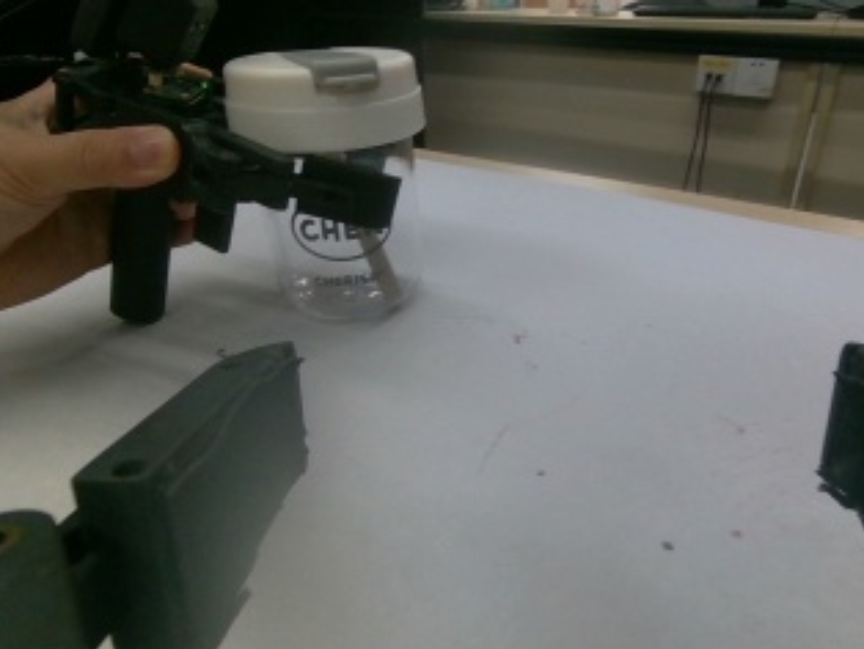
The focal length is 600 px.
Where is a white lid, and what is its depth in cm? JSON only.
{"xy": [317, 103], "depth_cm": 22.6}
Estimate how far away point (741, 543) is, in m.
0.176
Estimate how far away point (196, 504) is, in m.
0.063
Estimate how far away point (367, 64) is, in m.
0.228
